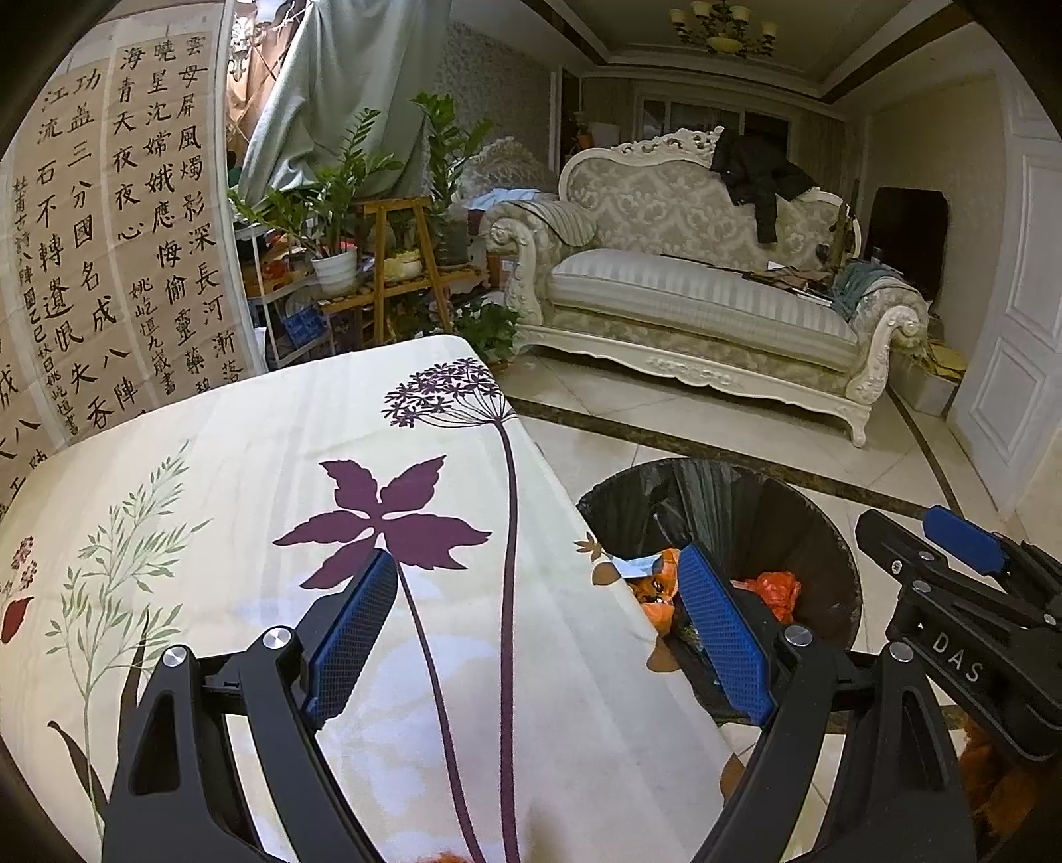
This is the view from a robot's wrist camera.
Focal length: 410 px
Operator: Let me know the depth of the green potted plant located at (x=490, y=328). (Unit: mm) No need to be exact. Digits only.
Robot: 1471
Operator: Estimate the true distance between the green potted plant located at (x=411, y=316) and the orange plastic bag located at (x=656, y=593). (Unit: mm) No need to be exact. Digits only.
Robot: 1268
